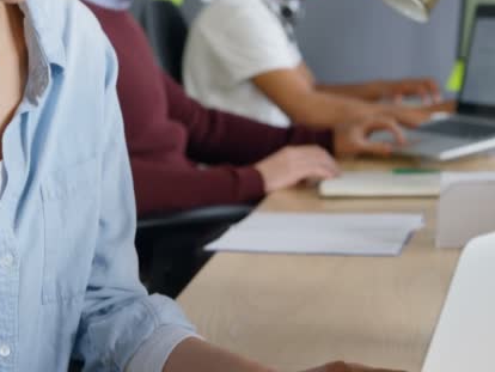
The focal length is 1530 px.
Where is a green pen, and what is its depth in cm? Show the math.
Location: (413, 171)
Edges: (392, 171), (439, 171)
Apparent span = 439 − 392 = 47 px
Physical span ≈ 7.4 cm
Distance = focal length × physical span ÷ apparent span = 1530 × 7.4 ÷ 47 = 240.9 cm
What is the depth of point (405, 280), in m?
1.90
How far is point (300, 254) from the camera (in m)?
2.00
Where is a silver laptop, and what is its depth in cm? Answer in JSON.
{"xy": [492, 84], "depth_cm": 280.1}
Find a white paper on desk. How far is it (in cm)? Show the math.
Location: (321, 235)
Edges: (206, 247), (421, 227)
Apparent span = √((421 − 206)² + (247 − 227)²) = 216 px
Physical span ≈ 29.4 cm
Distance = focal length × physical span ÷ apparent span = 1530 × 29.4 ÷ 216 = 208.2 cm
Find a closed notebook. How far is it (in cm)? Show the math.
Location: (382, 184)
Edges: (319, 186), (439, 183)
Apparent span = √((439 − 319)² + (186 − 183)²) = 120 px
Physical span ≈ 18.2 cm
Distance = focal length × physical span ÷ apparent span = 1530 × 18.2 ÷ 120 = 232.1 cm
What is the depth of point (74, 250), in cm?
178.5
